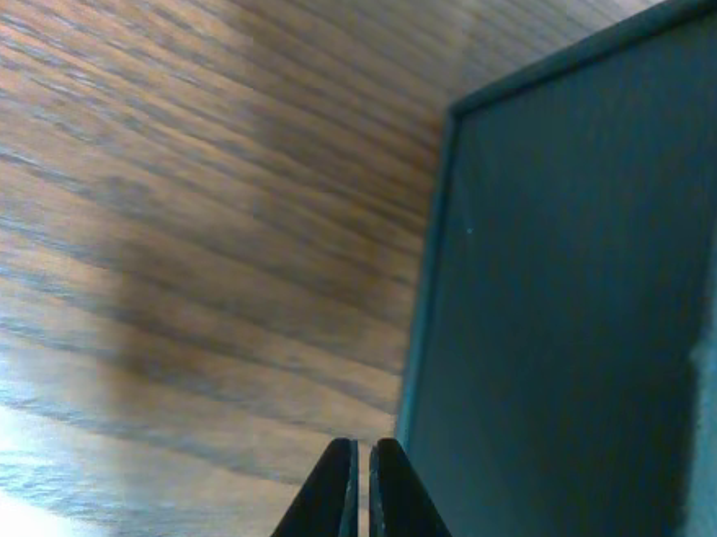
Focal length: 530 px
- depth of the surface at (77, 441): 4.5 inches
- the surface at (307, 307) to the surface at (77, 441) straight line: 2.4 inches
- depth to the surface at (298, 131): 5.4 inches
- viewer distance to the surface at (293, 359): 5.3 inches
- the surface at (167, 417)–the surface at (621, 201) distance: 4.4 inches
